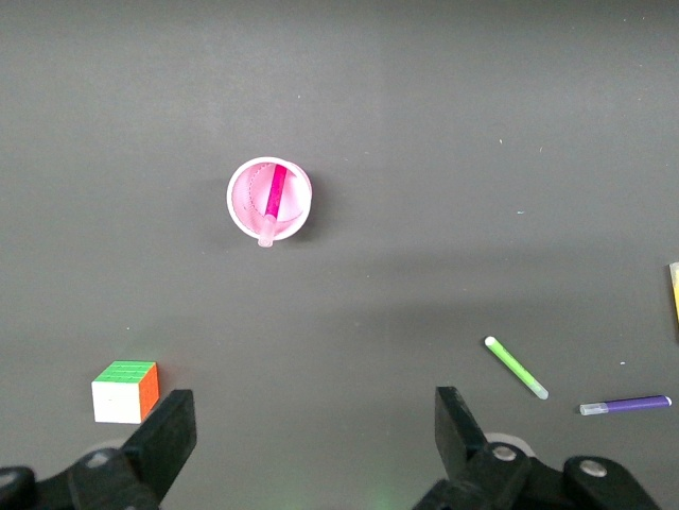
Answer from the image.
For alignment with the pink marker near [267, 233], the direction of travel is left.
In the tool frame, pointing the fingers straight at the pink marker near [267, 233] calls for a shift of 7.1 centimeters to the left and 6.6 centimeters up.
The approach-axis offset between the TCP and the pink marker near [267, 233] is 28.8 centimeters.
